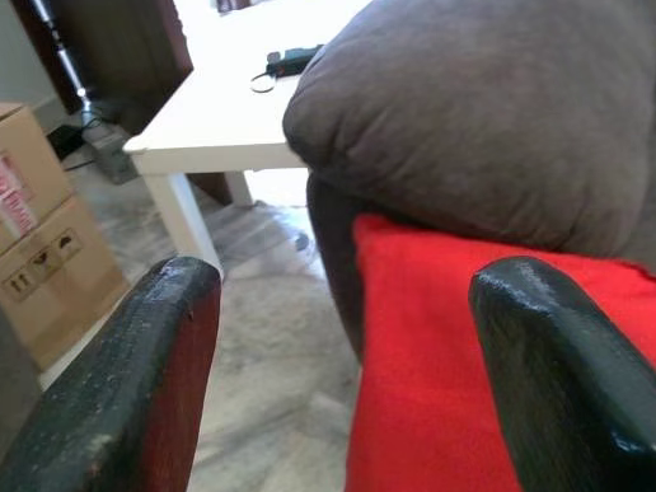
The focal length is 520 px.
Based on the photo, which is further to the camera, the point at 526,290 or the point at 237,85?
the point at 237,85

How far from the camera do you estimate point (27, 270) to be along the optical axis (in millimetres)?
852

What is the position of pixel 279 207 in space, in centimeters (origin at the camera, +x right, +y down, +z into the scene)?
(-11.6, -9.0, 119.5)

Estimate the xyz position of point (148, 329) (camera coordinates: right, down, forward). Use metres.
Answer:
(-0.025, 0.012, 0.070)

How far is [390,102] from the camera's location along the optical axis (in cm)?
34.9

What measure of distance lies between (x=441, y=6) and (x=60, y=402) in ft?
1.38

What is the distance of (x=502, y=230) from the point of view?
348 millimetres

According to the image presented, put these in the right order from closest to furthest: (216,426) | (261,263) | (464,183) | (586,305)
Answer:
(586,305) → (464,183) → (216,426) → (261,263)

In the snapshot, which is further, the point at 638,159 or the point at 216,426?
the point at 216,426

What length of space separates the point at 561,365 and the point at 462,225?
11.65 inches

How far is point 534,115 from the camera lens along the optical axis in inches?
13.27

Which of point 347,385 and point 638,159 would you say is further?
point 347,385

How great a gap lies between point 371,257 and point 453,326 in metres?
0.08

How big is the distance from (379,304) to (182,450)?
0.31 meters

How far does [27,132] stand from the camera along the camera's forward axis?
826mm

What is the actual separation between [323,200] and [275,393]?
1.603 ft

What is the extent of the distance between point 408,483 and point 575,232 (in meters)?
0.20

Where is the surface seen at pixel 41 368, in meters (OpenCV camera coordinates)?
(-0.523, 0.222, 0.908)

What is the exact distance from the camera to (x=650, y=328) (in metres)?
0.30

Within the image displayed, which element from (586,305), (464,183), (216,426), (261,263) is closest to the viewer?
(586,305)

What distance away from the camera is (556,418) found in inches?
2.77

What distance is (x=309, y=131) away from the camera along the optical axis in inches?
14.99

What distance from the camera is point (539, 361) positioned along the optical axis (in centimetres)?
7.5
